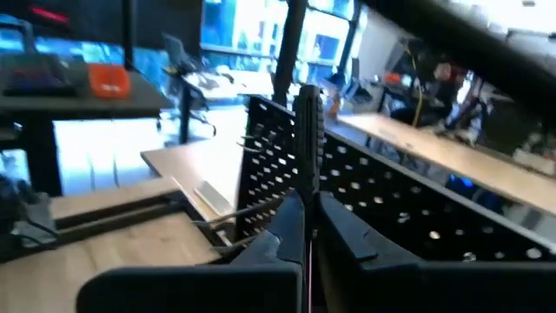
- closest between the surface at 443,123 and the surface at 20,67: The surface at 20,67.
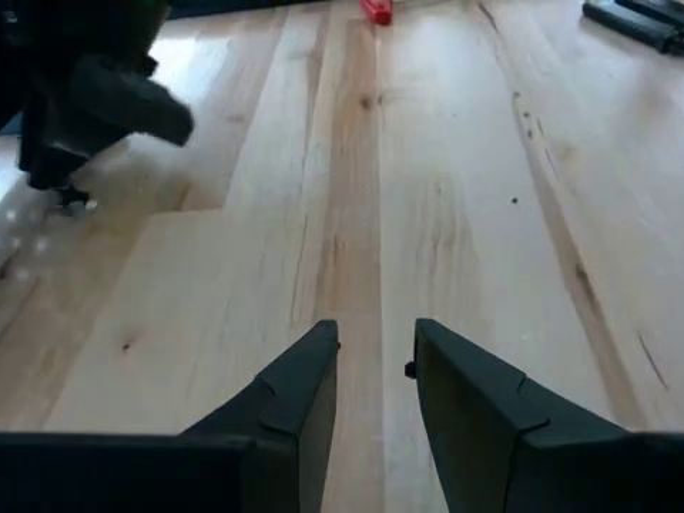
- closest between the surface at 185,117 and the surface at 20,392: The surface at 20,392.
